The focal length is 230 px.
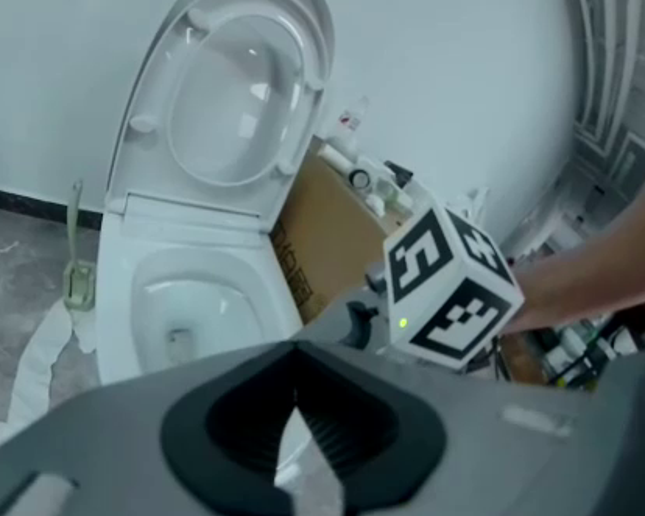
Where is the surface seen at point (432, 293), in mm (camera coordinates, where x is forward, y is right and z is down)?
(127, 61, 20)

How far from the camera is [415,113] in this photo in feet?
2.947

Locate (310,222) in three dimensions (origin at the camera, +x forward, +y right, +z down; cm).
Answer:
(54.0, -2.6, -8.3)

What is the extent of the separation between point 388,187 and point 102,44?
89.3 centimetres

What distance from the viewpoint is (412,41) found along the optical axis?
2.144 feet

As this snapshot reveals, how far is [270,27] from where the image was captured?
1.067 ft

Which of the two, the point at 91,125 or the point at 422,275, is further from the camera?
the point at 91,125

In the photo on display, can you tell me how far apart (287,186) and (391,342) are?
46.4 cm

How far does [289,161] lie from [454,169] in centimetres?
125.0

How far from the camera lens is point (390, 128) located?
35.52 inches

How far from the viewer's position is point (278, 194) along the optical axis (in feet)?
1.771

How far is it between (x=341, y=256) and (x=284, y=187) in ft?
0.711

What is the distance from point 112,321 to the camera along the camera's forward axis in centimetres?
24.5

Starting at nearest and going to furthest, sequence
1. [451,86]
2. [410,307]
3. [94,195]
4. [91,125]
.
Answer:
[410,307]
[91,125]
[94,195]
[451,86]

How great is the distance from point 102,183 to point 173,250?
53.4 cm

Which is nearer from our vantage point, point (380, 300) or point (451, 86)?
point (380, 300)

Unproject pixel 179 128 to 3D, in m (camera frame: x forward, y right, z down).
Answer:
(0.353, -0.267, -0.244)

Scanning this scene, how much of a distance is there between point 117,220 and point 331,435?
471 millimetres

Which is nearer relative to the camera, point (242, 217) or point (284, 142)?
point (284, 142)

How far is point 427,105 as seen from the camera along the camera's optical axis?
896 mm

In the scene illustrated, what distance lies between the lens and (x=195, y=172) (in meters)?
0.429

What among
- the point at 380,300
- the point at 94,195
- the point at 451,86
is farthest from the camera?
the point at 451,86

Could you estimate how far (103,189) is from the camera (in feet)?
1.904
